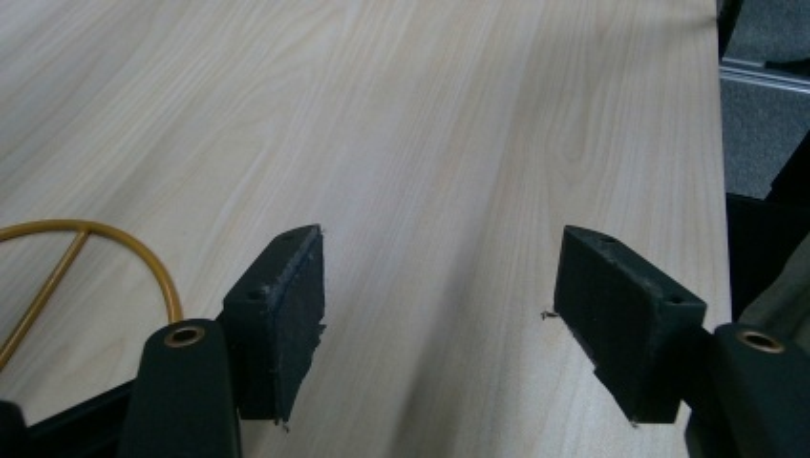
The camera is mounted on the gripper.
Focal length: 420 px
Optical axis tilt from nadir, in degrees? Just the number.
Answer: 30
